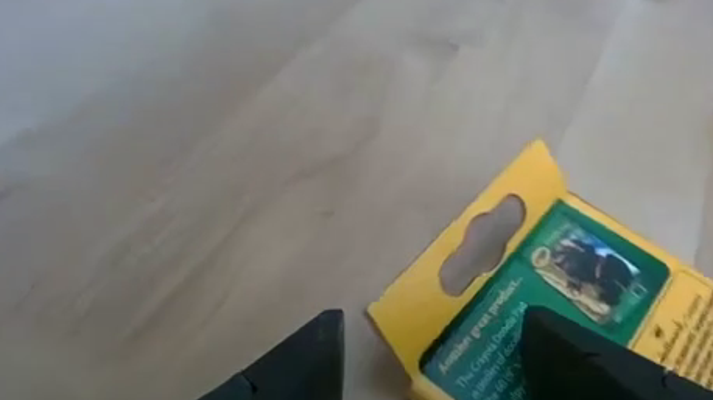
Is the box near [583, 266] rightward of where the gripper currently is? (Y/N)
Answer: Y
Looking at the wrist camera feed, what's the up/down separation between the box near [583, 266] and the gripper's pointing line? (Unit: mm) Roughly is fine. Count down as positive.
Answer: -11
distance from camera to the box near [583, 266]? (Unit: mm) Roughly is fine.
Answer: 112
